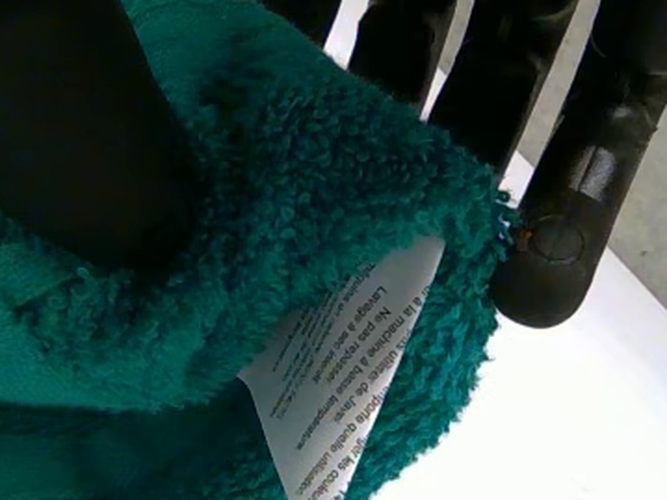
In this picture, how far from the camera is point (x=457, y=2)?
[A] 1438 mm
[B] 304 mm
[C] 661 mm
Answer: C
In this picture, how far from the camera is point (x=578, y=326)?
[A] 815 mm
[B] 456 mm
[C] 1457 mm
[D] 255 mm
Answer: B
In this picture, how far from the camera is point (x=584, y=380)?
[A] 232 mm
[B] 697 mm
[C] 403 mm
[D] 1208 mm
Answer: C
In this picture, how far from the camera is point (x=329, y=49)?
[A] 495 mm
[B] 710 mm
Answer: A
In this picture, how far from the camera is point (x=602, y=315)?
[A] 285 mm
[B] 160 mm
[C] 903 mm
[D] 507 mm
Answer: D
